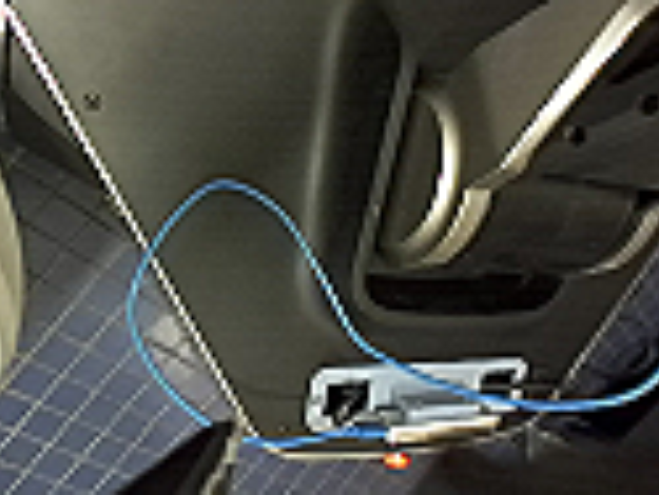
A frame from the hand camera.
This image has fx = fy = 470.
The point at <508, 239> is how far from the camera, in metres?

0.301 m

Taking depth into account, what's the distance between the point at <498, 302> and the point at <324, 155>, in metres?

0.208 m

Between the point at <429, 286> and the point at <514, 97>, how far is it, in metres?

0.199 m

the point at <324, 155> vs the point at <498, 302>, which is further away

the point at <498, 302>

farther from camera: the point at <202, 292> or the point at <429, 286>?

the point at <429, 286>

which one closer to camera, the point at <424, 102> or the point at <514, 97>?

the point at <514, 97>

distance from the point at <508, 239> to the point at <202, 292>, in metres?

0.200 m

